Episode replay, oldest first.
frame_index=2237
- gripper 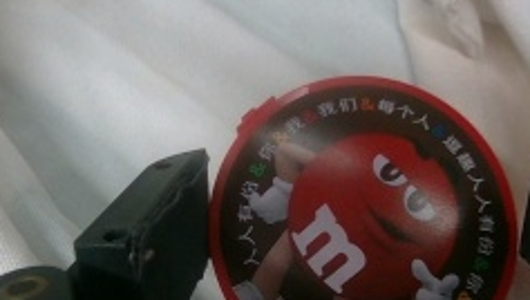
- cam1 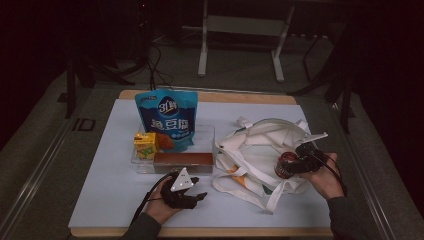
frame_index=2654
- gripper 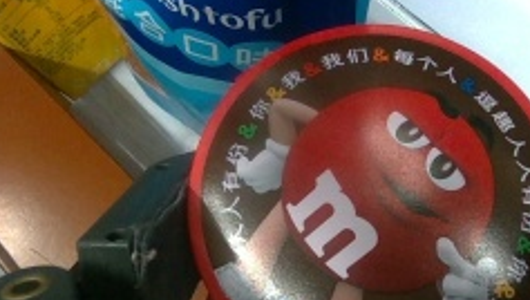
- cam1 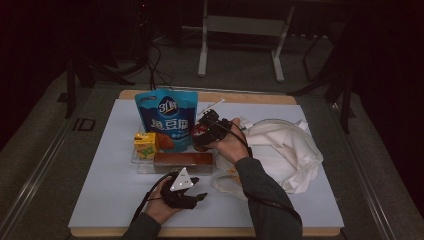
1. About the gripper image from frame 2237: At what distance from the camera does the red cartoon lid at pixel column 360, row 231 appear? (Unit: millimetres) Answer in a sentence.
The red cartoon lid at pixel column 360, row 231 has a depth from the camera of 94mm.
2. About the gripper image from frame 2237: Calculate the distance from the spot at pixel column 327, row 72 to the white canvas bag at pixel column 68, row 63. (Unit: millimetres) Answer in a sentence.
The white canvas bag at pixel column 68, row 63 lies at a distance from the spot at pixel column 327, row 72 of about 97mm.
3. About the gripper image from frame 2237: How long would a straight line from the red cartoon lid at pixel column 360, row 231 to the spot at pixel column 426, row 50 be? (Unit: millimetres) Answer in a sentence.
A straight line from the red cartoon lid at pixel column 360, row 231 to the spot at pixel column 426, row 50 would be 108mm long.
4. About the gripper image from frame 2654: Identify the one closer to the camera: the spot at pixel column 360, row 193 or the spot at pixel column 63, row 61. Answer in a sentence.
From the camera's viewpoint, the closer of the spot at pixel column 360, row 193 and the spot at pixel column 63, row 61 is the spot at pixel column 360, row 193.
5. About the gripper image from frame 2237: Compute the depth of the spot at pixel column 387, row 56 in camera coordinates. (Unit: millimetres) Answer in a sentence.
From where the picture was taken, the spot at pixel column 387, row 56 is about 185mm away.
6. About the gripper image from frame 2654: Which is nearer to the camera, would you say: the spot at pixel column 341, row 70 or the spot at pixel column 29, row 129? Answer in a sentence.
In the depth comparison of the spot at pixel column 341, row 70 and the spot at pixel column 29, row 129, the closer one is the spot at pixel column 341, row 70.
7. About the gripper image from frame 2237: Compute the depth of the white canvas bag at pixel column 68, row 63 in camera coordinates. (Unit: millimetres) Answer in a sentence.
Relative to the camera, the white canvas bag at pixel column 68, row 63 sits at a depth of 190mm.
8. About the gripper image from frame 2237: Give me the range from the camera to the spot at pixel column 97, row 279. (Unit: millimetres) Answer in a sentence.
From the lens, the spot at pixel column 97, row 279 is about 70mm away.
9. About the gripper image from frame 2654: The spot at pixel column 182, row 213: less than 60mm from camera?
No.
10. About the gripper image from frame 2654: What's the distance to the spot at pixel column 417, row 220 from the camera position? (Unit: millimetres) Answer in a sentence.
The spot at pixel column 417, row 220 appears at a camera distance of 79mm.
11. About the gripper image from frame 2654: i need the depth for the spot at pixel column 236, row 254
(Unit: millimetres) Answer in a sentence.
The spot at pixel column 236, row 254 appears at a camera distance of 81mm.
